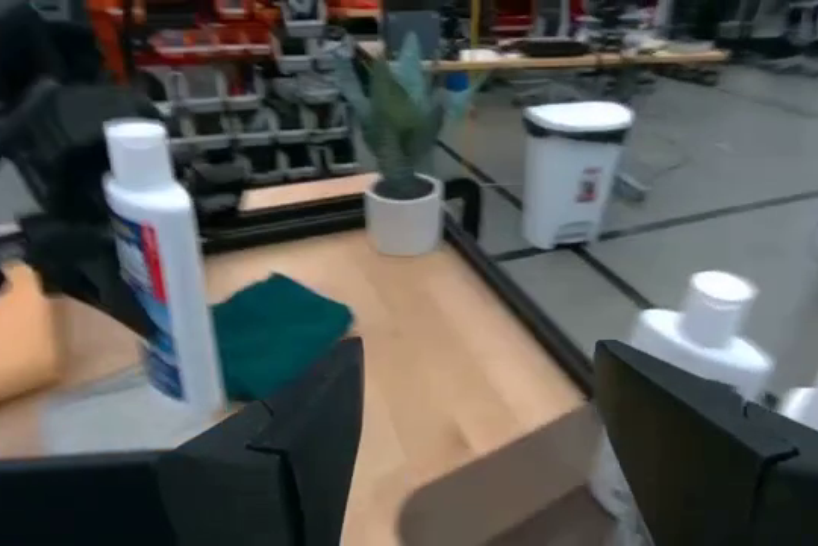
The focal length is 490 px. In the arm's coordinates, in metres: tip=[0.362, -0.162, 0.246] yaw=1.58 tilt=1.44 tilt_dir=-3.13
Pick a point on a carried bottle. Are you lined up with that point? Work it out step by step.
Carried bottle: at (158, 266)
Going straight down, the gripper lands: below the picture
Gap right in the picture ≈ -0.163 m
Gap up in the picture ≈ 0.147 m
Picture right, in the arm's axes = (cos(yaw), sin(yaw)) = (cos(1.58), sin(1.58)) = (-0.009, 1.000)
Picture up, in the arm's axes = (-sin(yaw), cos(yaw)) = (-1.000, -0.009)
Move = gap right × picture right + gap up × picture up = -0.163 × (-0.009, 1.000) + 0.147 × (-1.000, -0.009) = (-0.146, -0.164) m
Target = tip + move = (0.362, -0.162) + (-0.146, -0.164) = (0.216, -0.326) m
Distance to move = √((-0.146)² + (-0.164)²) = 0.220 m
Lined up (within 0.02 m)? 0.220 ≥ 0.02, so no
